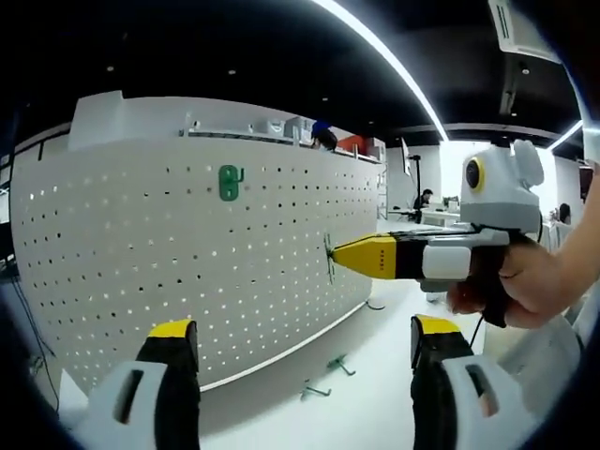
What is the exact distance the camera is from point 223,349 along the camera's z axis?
0.24 m

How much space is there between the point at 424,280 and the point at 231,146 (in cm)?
24.7

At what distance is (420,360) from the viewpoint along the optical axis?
0.214 ft

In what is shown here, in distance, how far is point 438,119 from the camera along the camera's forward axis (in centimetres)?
280.8

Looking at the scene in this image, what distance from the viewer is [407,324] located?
386 millimetres

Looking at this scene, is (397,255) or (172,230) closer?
(397,255)

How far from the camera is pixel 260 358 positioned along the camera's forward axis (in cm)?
29.1

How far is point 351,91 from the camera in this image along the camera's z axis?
8.906 ft

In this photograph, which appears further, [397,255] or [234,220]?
[234,220]

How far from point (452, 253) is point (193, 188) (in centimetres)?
24.7

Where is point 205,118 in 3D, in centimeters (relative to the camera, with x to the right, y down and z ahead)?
(-131.3, -149.6, 215.6)

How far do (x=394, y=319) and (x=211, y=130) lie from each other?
235.5 cm

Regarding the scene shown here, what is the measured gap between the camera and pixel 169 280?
0.622 ft

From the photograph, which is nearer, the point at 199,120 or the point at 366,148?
the point at 199,120

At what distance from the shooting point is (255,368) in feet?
0.93

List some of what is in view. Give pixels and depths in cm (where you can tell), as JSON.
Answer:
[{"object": "green hook assembly", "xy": [330, 258]}, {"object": "white pegboard", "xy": [187, 272], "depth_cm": 20.5}, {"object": "white table", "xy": [375, 394]}]

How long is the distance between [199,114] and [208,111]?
148 millimetres

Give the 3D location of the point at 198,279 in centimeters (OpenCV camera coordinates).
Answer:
(-12.9, 6.3, 21.5)
